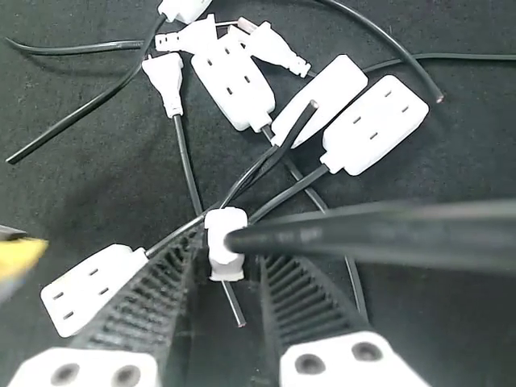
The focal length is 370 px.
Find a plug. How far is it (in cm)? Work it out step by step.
Pixel: (222, 228)
Edges: (226, 207), (226, 280)
Apparent size = 280 - 207 = 73 px
Physical size ~ 2.6 cm
Distance = focal length * physical size / apparent size = 370 * 2.6 / 73 = 13.2 cm
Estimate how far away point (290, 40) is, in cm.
22.6
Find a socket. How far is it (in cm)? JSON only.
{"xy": [89, 285], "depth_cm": 19.0}
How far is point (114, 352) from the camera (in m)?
0.077
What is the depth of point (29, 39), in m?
0.269
